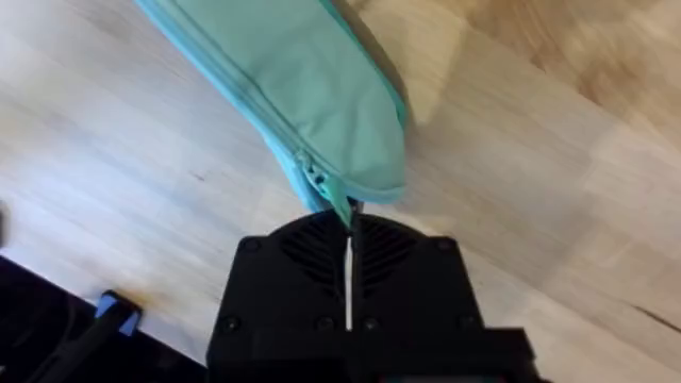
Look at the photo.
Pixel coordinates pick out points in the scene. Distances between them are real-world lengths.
the spot at pixel [631, 230] to the spot at pixel [123, 29] straight line:
39.6 cm
Euclidean the spot at pixel [597, 286]–the spot at pixel [470, 68]:
20.0 cm
Distance (the spot at pixel [428, 90], the spot at pixel [45, 77]):
30.7 cm
depth to the spot at pixel [45, 77]:
31.8 cm
